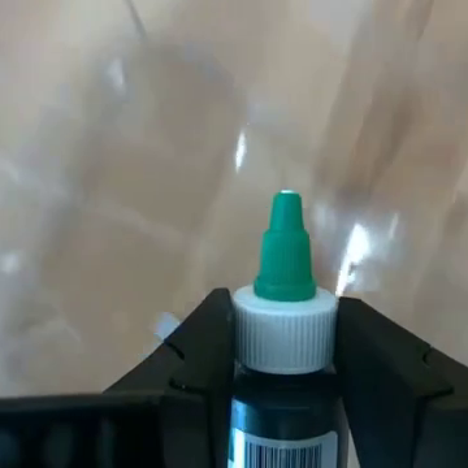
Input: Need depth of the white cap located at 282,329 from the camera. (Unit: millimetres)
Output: I'd say 89 millimeters.
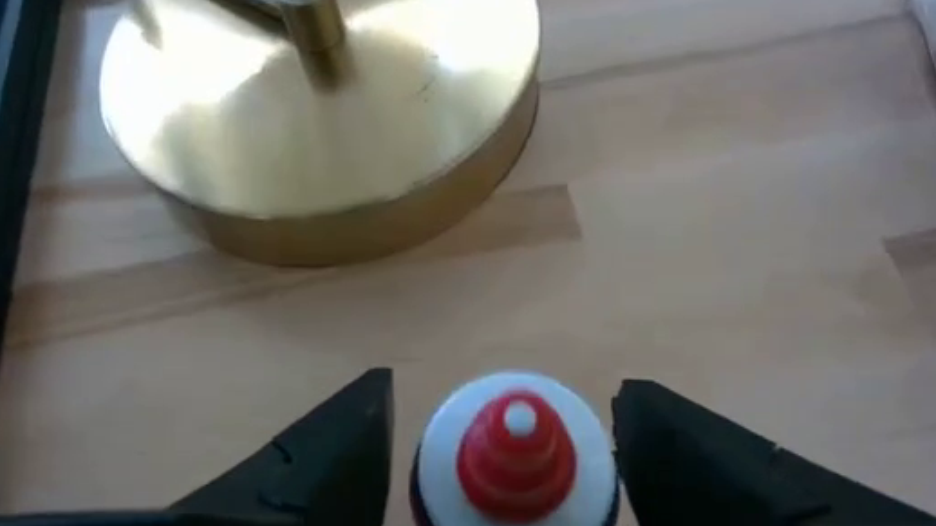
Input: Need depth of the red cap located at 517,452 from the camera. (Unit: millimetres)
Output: I'd say 78 millimeters.
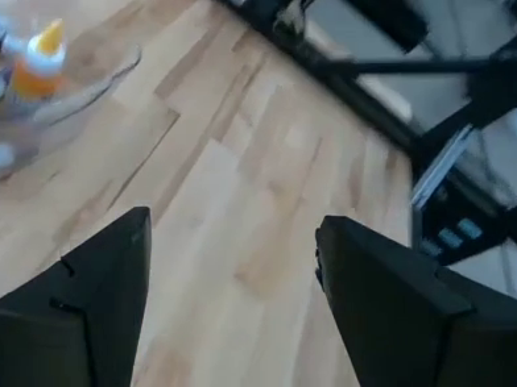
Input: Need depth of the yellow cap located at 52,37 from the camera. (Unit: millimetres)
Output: I'd say 311 millimeters.
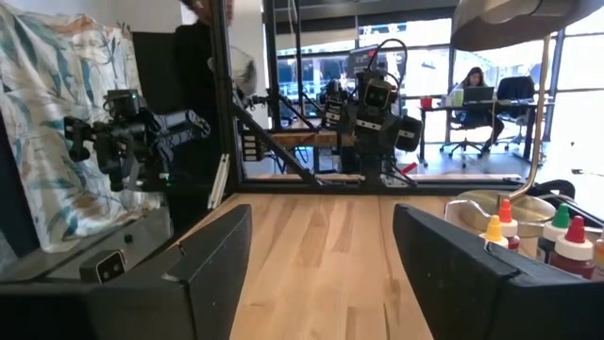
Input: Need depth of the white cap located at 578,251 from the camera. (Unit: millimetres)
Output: I'd say 295 millimeters.
